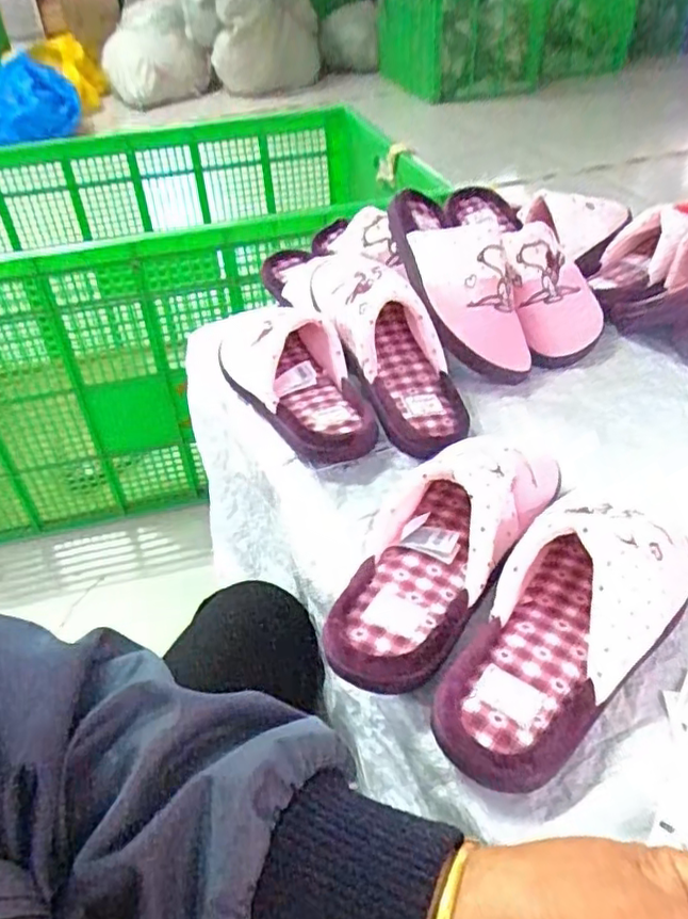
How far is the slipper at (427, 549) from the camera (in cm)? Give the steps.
Edge pixels: (510, 443), (347, 681)
Physical size parallel to the image plane: about 19.4 cm
Size in the image = sqrt((510 - 347)^2 + (681 - 443)^2) = 288 px
Focal length: about 680 px
Distance from the camera = focal length * physical size / size in the image = 680 * 19.4 / 288 = 45.8 cm
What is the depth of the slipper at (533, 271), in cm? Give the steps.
Edge pixels: (475, 186), (581, 358)
Physical size parallel to the image plane: about 21.1 cm
Size in the image = sqrt((581 - 475)^2 + (358 - 186)^2) = 202 px
Distance from the camera = focal length * physical size / size in the image = 680 * 21.1 / 202 = 71.0 cm
